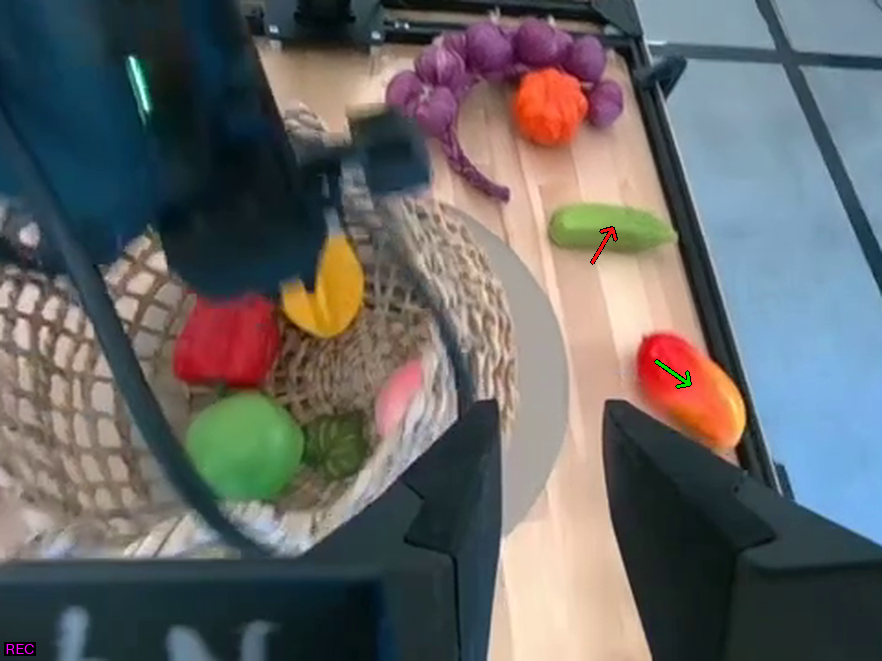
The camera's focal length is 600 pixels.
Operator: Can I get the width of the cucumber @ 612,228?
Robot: 49mm
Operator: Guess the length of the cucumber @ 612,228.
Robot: 132mm
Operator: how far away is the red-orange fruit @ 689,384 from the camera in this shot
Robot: 533mm
